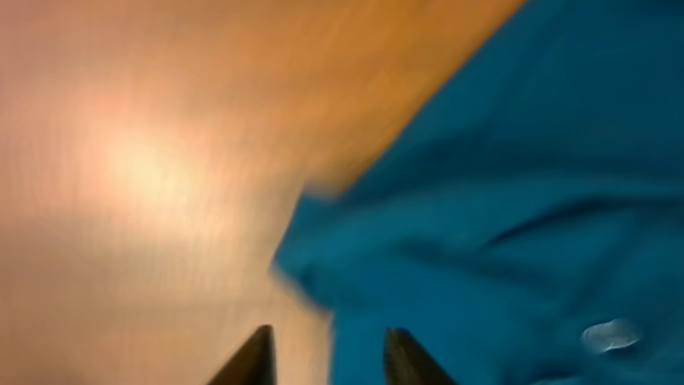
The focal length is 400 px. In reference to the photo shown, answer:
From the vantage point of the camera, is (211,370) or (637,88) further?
(211,370)

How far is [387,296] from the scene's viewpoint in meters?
0.218

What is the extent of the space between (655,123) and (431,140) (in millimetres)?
106

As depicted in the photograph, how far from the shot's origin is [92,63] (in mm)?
264

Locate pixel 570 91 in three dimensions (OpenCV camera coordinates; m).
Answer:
(0.114, -0.050, 0.199)

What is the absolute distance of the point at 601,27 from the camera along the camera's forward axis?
0.196 meters

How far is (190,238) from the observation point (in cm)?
24.6

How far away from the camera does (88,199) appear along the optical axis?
0.867 feet

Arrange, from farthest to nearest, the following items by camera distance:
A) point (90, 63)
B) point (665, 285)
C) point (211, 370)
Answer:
point (90, 63) → point (211, 370) → point (665, 285)

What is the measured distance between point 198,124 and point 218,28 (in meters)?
0.060

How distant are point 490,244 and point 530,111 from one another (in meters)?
0.071

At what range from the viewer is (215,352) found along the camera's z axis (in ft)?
0.793

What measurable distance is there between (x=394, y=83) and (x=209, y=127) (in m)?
0.115

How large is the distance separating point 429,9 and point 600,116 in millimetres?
103

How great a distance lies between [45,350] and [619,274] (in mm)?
361

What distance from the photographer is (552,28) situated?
201 mm

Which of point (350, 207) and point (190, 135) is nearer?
point (350, 207)

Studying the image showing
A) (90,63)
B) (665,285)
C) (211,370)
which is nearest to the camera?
(665,285)

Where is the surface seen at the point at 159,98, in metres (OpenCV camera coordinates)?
(-0.117, -0.060, 0.252)

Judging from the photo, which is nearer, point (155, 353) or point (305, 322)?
point (305, 322)

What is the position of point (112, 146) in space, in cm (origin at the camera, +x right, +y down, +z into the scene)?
(-15.2, -3.0, 26.0)

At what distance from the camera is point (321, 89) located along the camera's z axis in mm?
228

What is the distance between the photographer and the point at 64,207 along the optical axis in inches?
10.57
